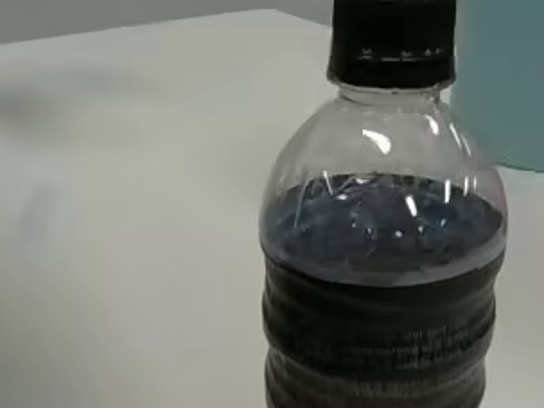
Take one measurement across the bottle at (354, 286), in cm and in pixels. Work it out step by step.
True size ≈ 6.2 cm
Edges: (264, 286), (494, 286)
Apparent size = 494 - 264 = 230 px
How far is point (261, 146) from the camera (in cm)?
58.2
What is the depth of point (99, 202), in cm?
49.4
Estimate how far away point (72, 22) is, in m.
1.443
